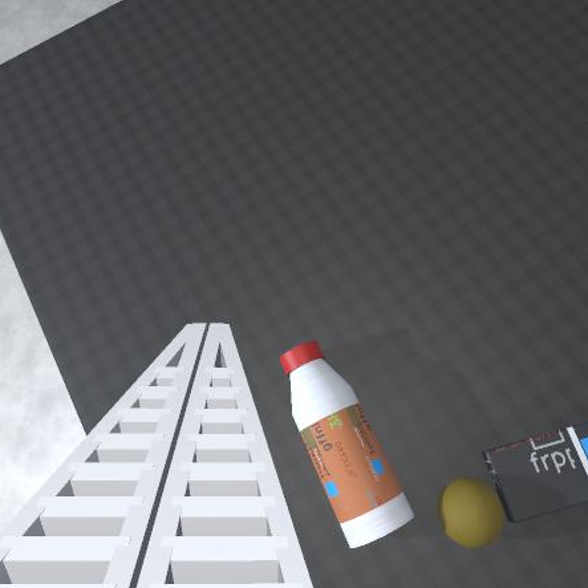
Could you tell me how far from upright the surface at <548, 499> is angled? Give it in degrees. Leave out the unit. 90
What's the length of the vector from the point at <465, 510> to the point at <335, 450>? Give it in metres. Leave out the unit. 0.08
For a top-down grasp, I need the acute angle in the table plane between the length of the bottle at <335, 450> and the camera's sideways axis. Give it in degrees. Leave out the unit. 65
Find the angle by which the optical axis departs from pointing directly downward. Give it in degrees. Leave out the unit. 18
